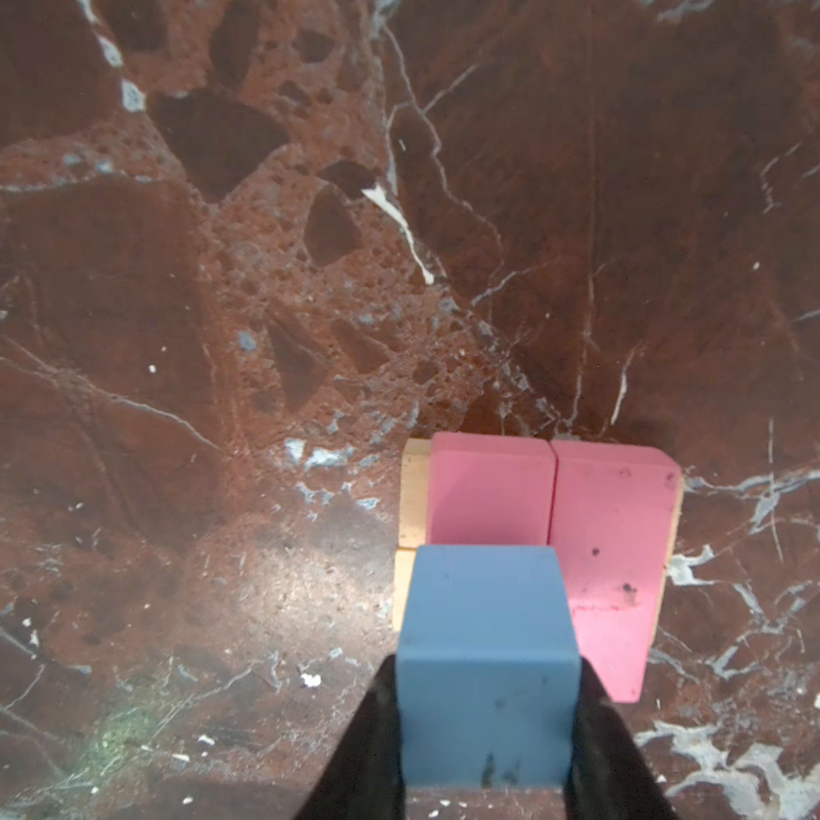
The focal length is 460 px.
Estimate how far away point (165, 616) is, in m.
0.143
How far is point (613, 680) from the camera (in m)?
0.118
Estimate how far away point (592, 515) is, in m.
0.108
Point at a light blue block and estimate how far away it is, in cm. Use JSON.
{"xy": [488, 661], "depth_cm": 7.6}
